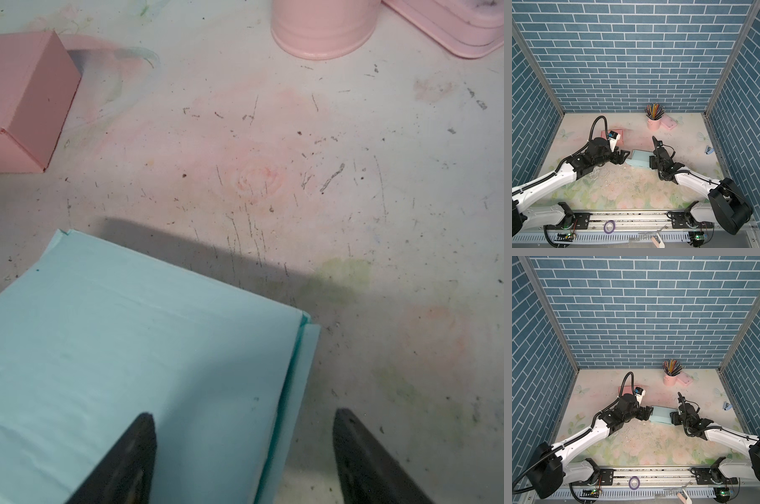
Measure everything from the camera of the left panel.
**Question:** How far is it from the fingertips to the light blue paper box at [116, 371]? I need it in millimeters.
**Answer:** 54 mm

